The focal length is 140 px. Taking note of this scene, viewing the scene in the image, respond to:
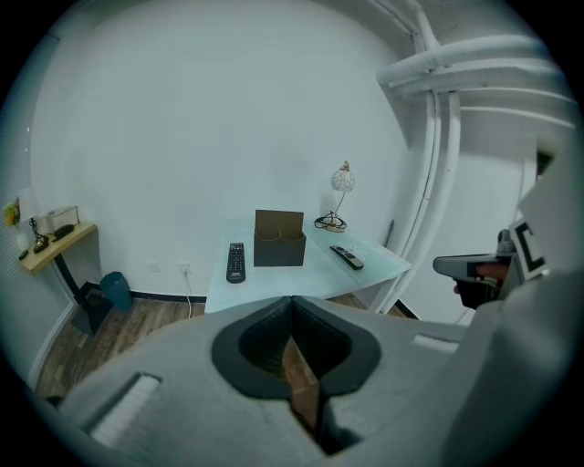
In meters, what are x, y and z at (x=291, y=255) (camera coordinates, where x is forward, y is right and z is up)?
(0.432, 0.000, -0.076)

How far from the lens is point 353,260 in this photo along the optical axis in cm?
48.2

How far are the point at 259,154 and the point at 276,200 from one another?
0.938 ft

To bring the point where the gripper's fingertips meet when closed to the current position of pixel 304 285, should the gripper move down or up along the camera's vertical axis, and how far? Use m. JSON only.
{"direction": "down", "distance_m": 0.095}

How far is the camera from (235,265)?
372mm

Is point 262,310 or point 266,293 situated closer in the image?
point 262,310

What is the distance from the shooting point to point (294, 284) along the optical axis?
1.208 ft

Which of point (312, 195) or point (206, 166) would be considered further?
point (312, 195)

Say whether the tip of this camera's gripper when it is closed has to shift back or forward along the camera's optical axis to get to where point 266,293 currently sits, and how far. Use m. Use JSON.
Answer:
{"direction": "forward", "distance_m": 0.214}

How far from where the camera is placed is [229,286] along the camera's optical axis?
12.64 inches

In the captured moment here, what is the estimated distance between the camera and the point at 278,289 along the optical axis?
13.44 inches

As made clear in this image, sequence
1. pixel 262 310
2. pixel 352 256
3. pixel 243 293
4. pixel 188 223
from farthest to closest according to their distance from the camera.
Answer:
pixel 188 223 > pixel 352 256 > pixel 243 293 > pixel 262 310

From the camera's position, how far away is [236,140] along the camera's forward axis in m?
0.639

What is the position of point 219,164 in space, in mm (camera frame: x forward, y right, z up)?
(664, -397, 373)

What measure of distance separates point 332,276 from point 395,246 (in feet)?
3.320

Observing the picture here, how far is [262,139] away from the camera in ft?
2.214

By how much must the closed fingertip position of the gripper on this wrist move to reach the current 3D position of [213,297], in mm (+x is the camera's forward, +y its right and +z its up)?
(169, -192, -101)

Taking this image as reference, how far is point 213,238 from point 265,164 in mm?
561

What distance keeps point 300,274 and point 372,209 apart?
40.34 inches

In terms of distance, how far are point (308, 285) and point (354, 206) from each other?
872 millimetres

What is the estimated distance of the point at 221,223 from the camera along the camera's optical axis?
793 mm

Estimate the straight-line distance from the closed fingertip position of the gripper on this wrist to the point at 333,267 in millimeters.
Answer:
385

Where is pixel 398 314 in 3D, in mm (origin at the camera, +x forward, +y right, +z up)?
(1059, 1075, -830)

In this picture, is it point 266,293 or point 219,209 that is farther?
point 219,209

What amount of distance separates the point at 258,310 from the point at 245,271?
1.044ft

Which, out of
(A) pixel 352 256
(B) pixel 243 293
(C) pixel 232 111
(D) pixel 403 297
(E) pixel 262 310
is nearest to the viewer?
(E) pixel 262 310

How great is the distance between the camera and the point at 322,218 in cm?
85.6
